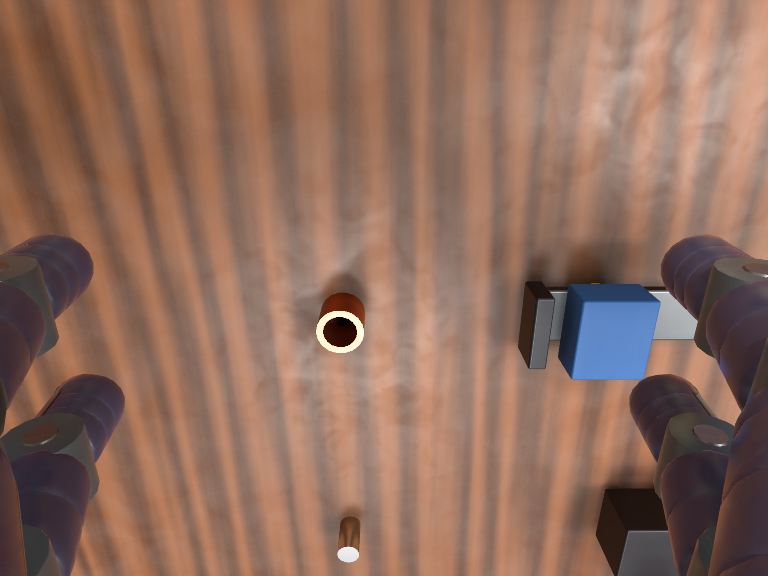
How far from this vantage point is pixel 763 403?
74mm

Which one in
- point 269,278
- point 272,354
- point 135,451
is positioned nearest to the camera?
point 269,278

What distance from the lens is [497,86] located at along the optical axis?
14.09 inches

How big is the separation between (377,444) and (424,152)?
262mm

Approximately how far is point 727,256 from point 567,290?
0.292 metres

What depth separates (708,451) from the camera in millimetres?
125

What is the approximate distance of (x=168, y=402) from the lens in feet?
1.500

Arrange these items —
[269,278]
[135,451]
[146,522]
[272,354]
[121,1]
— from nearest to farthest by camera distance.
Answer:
[121,1]
[269,278]
[272,354]
[135,451]
[146,522]

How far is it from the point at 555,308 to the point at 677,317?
0.325 ft

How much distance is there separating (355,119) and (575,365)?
9.40 inches

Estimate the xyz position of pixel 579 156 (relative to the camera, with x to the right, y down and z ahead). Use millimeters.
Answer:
(141, -95, 377)

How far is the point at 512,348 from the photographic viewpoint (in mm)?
438

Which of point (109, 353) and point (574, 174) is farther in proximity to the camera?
point (109, 353)

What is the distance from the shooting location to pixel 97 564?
0.534m

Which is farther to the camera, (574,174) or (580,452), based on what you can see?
(580,452)

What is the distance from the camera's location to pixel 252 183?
0.383 meters

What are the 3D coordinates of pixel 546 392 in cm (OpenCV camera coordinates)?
(14.1, 9.1, 45.5)

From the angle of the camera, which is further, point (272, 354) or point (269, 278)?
point (272, 354)

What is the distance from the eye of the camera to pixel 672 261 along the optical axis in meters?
0.138

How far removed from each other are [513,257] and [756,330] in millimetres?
316

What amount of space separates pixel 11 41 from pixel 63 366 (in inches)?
9.85

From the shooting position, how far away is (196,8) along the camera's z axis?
339mm

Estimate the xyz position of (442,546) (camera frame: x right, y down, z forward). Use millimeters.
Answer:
(59, 260, 526)
